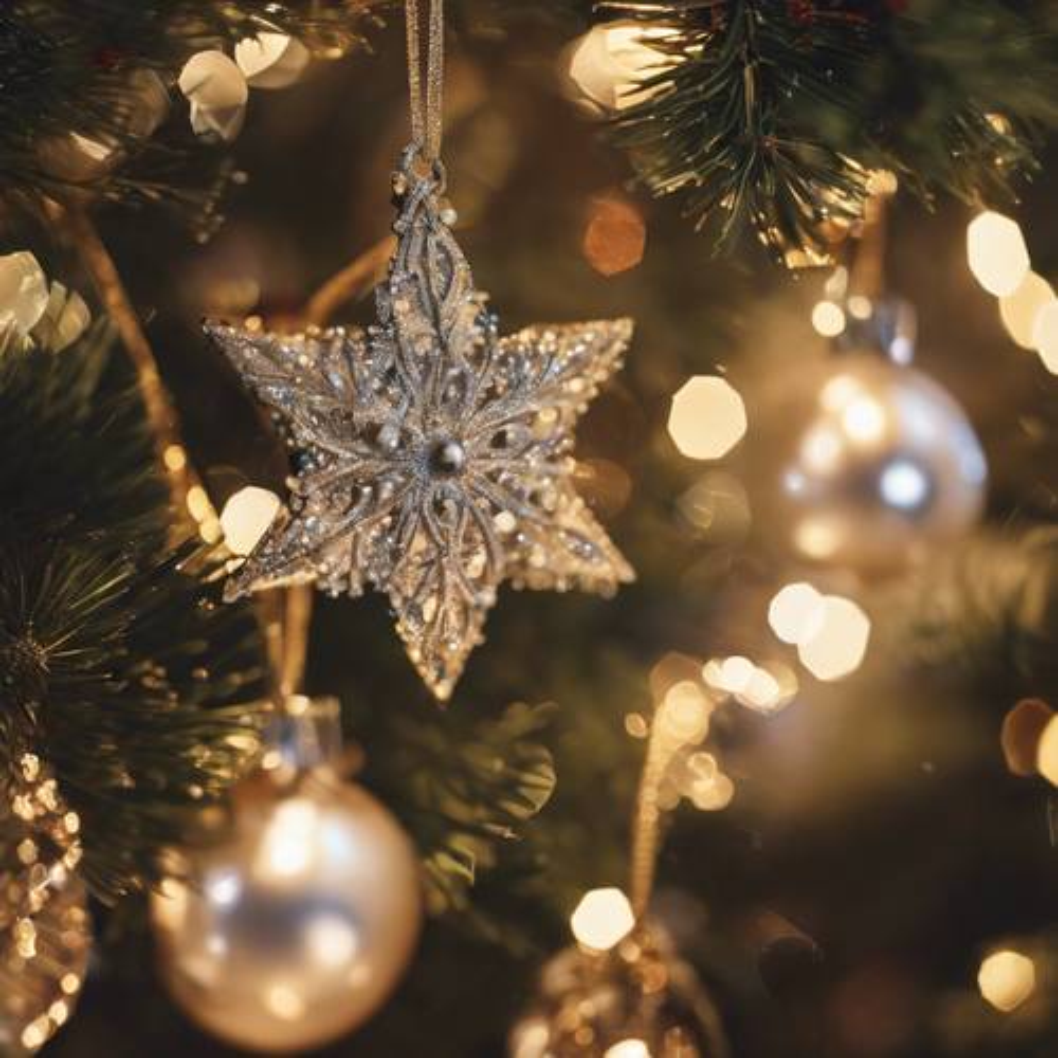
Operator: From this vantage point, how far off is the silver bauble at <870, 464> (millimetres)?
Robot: 551 mm
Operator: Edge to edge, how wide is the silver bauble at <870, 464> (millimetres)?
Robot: 60 mm
